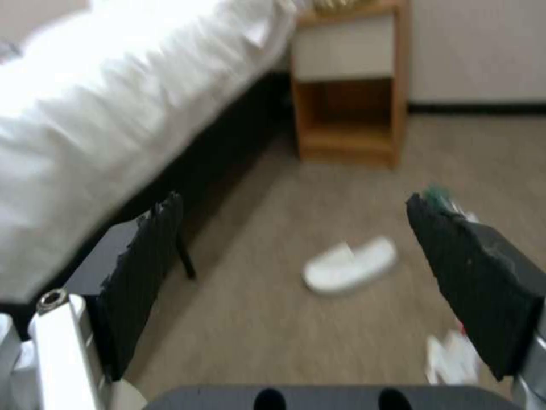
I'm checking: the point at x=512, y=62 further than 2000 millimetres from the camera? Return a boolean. False
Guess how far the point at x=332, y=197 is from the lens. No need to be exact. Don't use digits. Nine hundred ninety-eight millimetres
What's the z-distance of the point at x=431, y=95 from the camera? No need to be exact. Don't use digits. One thousand one hundred ninety millimetres
